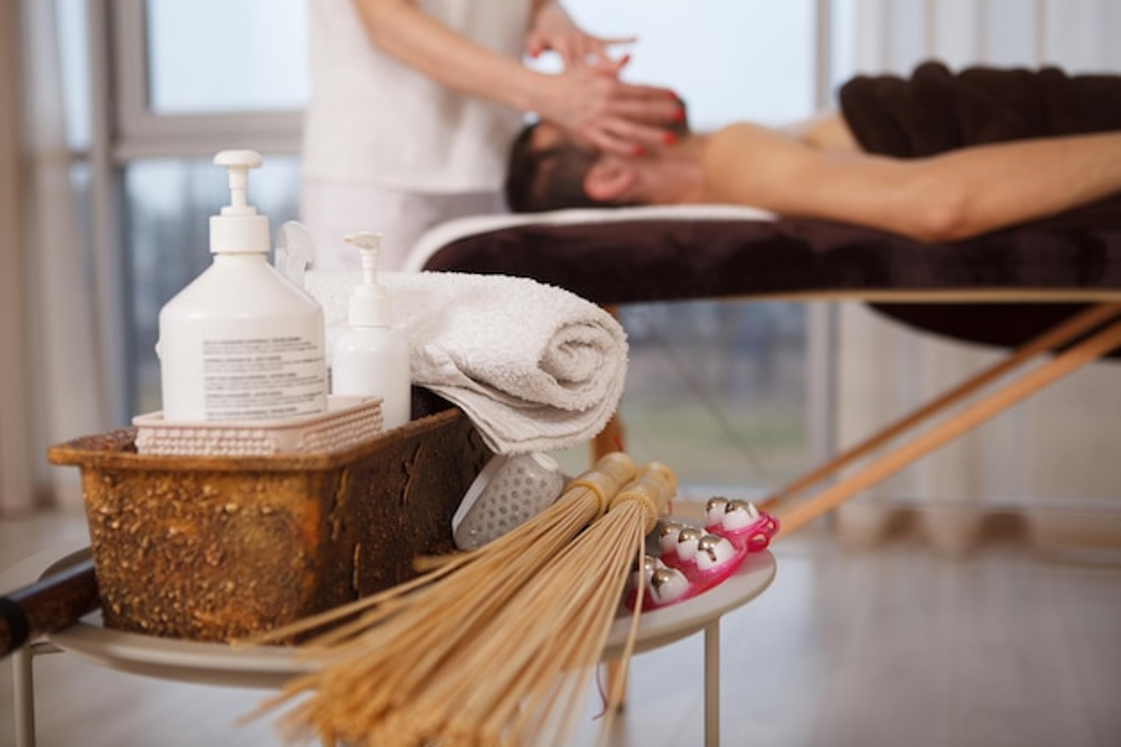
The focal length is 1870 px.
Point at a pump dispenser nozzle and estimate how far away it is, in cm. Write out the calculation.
Position in the image: (239, 210)
Opposite edges: (239, 151), (239, 251)
Span in pixels = 251 - 151 = 100 px
True span ≈ 6.7 cm
Distance = focal length · true span / span in pixels = 1870 · 6.7 / 100 = 125.3 cm
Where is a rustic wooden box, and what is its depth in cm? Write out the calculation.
Position in the image: (267, 523)
Opposite edges: (95, 556), (489, 455)
Span in pixels = √((489 - 95)² + (556 - 455)²) = 407 px
True span ≈ 26.7 cm
Distance = focal length · true span / span in pixels = 1870 · 26.7 / 407 = 122.7 cm
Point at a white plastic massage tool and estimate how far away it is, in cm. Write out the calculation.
Position in the image: (505, 497)
Opposite edges: (453, 536), (556, 461)
Span in pixels = √((556 - 453)² + (536 - 461)²) = 127 px
True span ≈ 10.0 cm
Distance = focal length · true span / span in pixels = 1870 · 10.0 / 127 = 147.2 cm
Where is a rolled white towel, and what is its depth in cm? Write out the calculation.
Position in the image: (502, 350)
Opposite edges: (308, 274), (616, 400)
Span in pixels = √((616 - 308)² + (400 - 274)²) = 333 px
True span ≈ 26.2 cm
Distance = focal length · true span / span in pixels = 1870 · 26.2 / 333 = 147.1 cm
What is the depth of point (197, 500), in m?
1.214
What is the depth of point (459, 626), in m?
1.168
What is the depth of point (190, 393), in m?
1.223
